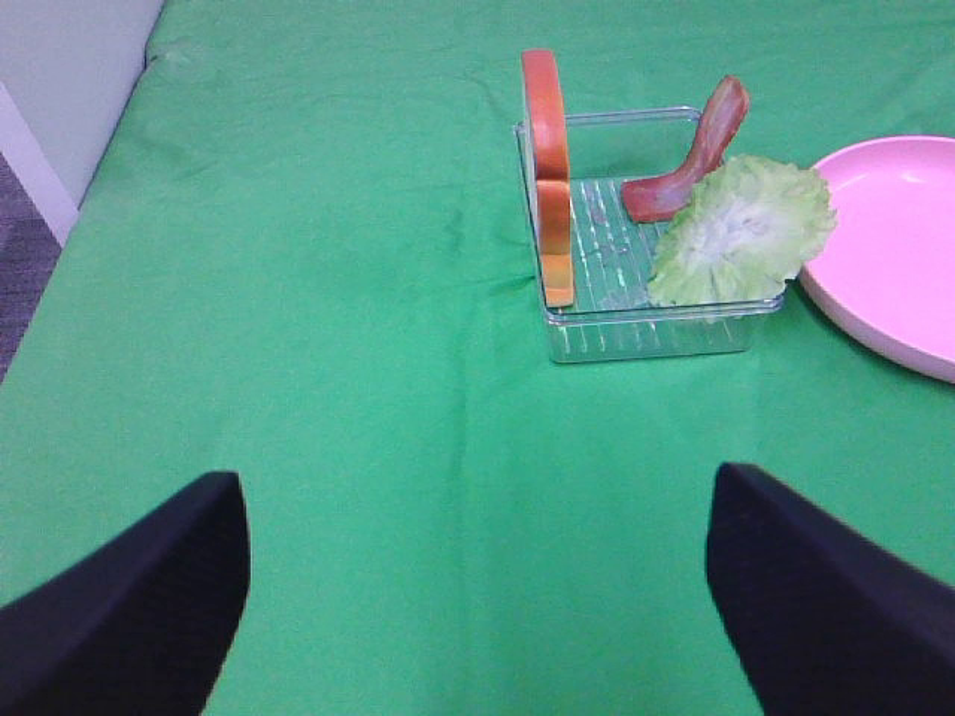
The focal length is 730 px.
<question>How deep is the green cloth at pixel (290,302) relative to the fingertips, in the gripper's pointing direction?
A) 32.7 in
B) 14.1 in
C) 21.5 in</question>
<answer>B)</answer>
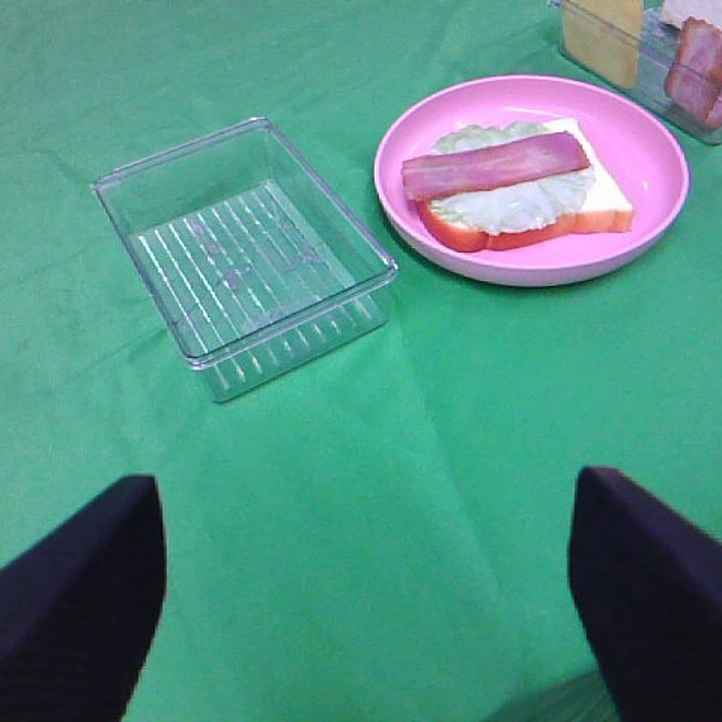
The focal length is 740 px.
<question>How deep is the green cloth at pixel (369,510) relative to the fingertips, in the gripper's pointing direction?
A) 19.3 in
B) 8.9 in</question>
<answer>B)</answer>
